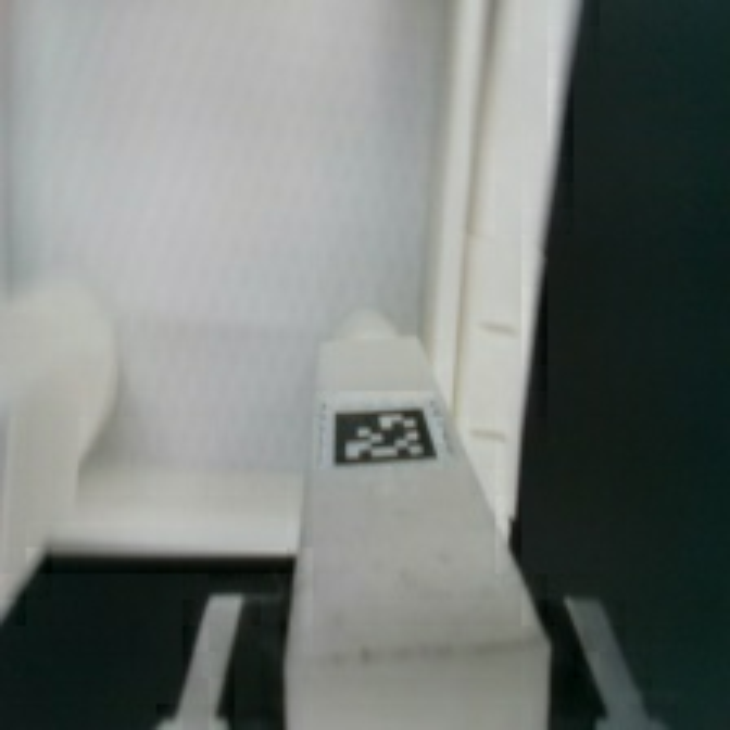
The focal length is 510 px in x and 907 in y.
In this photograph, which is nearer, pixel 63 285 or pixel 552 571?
pixel 63 285

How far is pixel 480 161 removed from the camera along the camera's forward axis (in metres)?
0.156

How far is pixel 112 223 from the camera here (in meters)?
0.174

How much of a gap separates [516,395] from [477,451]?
0.016 metres

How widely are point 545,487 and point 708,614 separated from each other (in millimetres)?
80

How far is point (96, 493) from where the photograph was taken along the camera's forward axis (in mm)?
168

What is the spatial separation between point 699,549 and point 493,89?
0.471ft

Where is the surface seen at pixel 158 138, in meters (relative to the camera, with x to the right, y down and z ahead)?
(-0.071, -0.041, 0.172)

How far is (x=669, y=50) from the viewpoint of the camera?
18.3cm

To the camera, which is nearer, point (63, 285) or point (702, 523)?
point (63, 285)

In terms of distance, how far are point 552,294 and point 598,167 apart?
0.097 ft

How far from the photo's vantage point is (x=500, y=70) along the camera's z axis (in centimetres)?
15.1

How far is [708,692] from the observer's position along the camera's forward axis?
21.9 centimetres

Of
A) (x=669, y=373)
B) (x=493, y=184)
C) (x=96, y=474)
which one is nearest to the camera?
(x=493, y=184)

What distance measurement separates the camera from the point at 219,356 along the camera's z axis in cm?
18.3

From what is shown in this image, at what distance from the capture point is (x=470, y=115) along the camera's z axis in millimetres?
156

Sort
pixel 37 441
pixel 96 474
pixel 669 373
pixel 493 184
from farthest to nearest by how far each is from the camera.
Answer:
1. pixel 669 373
2. pixel 96 474
3. pixel 493 184
4. pixel 37 441

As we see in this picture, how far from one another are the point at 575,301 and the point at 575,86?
0.043 metres

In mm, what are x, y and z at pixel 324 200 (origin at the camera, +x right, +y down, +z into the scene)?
(-16, -31, 179)

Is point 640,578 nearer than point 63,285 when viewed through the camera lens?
No

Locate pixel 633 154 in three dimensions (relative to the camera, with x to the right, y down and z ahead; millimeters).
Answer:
(95, -41, 186)

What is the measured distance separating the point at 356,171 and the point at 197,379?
2.77 inches

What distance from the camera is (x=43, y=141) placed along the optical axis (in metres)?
0.169
